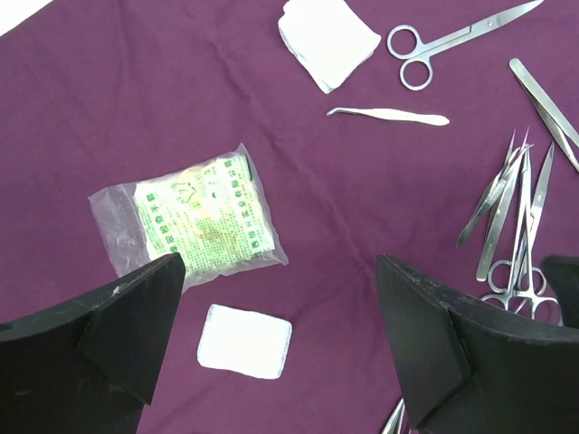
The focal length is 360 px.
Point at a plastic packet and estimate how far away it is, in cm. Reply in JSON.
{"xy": [204, 212], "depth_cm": 25.4}
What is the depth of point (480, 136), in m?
0.292
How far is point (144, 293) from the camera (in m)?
0.112
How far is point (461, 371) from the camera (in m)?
0.075
